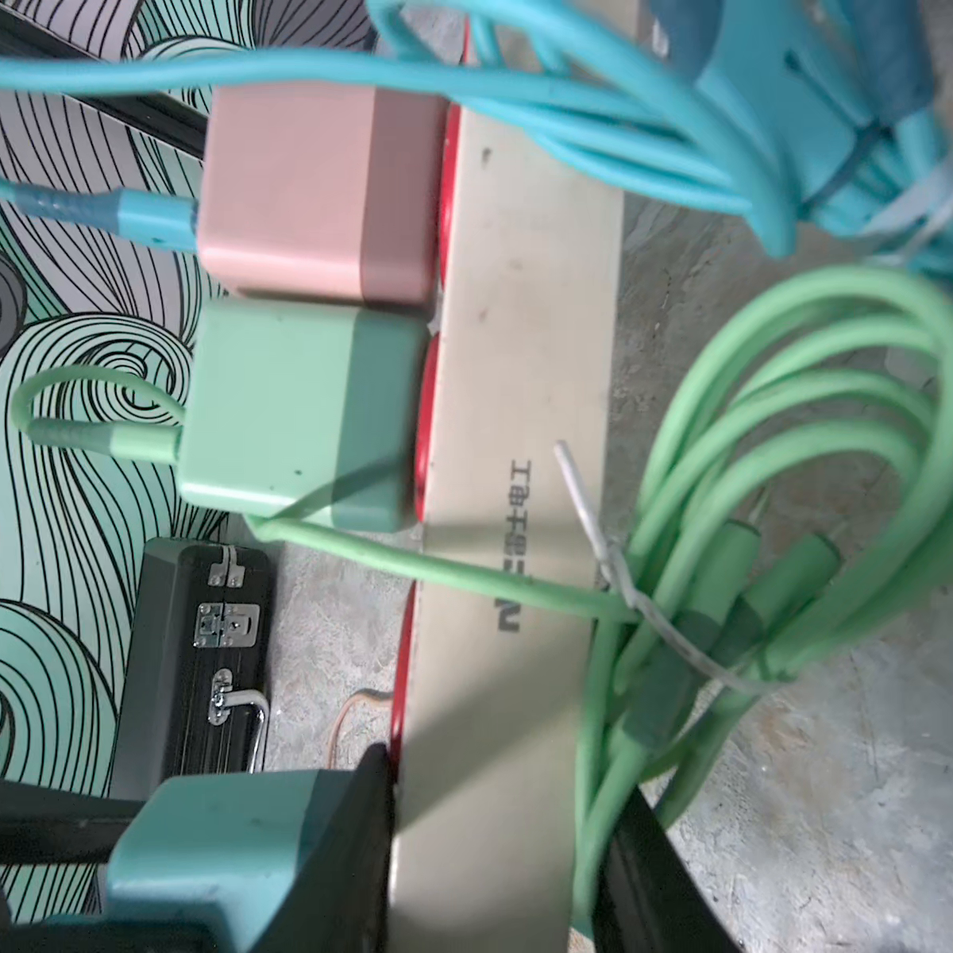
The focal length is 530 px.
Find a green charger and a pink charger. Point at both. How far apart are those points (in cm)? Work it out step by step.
Green charger: pixel (295, 434), depth ≈ 9.6 cm
Pink charger: pixel (322, 163), depth ≈ 9.0 cm
Gap across the image ≈ 4.3 cm
Depth gap = 9.6 - 9.0 = 0.6 cm
Straight-line distance = sqrt(gap across the image^2 + depth gap^2) = sqrt(4.3^2 + 0.6^2) = 4.3 cm
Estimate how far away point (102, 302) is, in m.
0.527
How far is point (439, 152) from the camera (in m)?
0.090
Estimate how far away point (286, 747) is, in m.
0.360
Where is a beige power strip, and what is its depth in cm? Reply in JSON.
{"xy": [480, 888], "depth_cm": 7.7}
